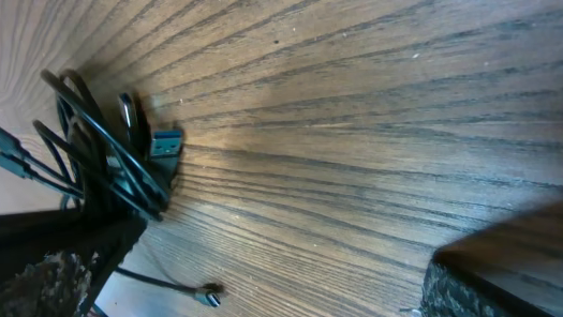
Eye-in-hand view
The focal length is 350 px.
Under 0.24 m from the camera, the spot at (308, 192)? yes
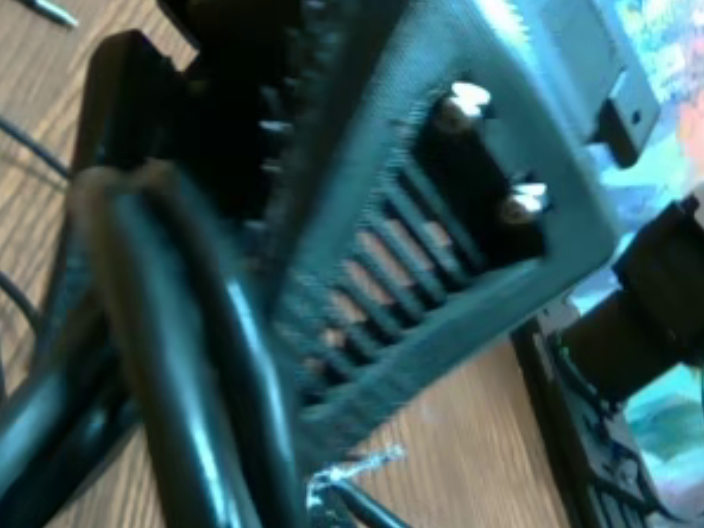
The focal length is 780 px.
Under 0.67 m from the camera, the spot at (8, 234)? yes
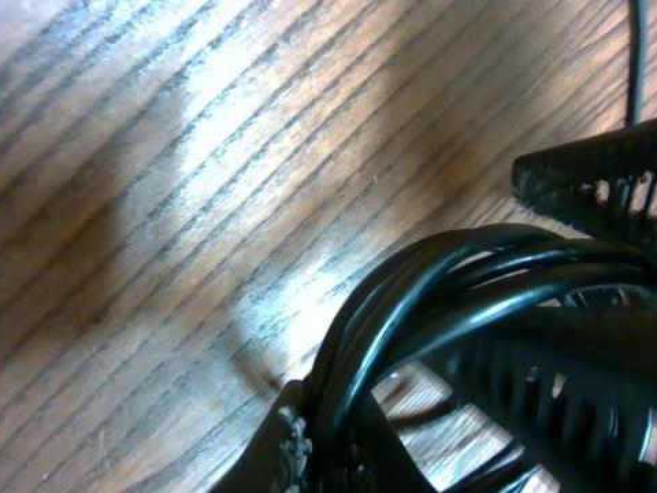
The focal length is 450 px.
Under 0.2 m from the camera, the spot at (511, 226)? yes
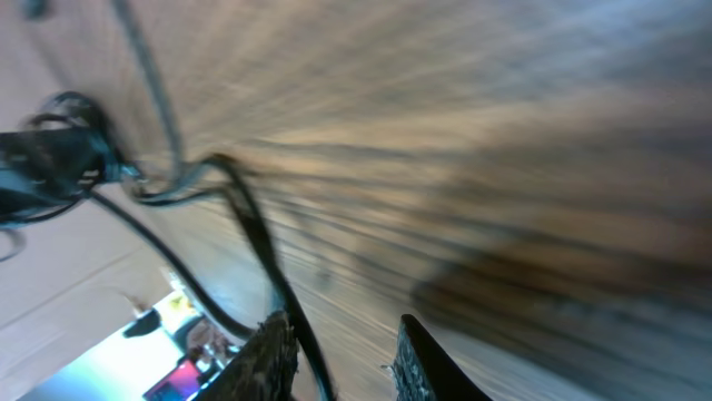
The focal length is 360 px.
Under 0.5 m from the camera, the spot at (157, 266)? no
